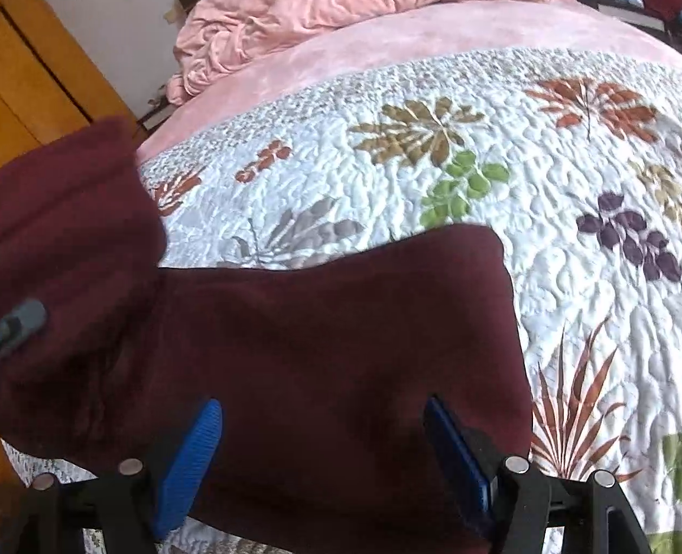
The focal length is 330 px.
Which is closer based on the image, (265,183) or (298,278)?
(298,278)

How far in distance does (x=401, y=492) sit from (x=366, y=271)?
0.350ft

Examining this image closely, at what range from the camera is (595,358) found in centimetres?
13.3

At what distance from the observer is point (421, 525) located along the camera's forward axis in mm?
105

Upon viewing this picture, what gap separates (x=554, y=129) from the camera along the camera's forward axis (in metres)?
0.243

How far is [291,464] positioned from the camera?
0.137m

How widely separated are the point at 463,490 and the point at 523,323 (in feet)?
0.393

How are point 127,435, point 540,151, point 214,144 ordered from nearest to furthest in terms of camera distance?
point 127,435
point 540,151
point 214,144

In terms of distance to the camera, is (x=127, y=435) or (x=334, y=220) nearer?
(x=127, y=435)

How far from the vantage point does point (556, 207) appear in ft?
0.650

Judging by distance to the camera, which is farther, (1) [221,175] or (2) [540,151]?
(1) [221,175]

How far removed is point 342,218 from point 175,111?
48.24 inches

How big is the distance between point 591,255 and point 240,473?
9.47 inches

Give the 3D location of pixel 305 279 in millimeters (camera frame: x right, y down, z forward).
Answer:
(-20, 1, 187)

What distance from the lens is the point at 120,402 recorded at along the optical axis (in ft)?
0.632

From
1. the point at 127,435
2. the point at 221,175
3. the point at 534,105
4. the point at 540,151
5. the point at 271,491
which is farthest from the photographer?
the point at 221,175

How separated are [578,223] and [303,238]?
209 millimetres

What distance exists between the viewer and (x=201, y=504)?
138 mm

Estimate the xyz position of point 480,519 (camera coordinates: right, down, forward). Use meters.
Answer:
(0.035, 0.056, 0.058)

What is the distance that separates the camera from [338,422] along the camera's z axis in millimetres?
143

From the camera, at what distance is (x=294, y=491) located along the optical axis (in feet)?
0.424

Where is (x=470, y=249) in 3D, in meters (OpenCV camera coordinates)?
(0.060, -0.013, 0.146)

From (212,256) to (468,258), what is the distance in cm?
24.0
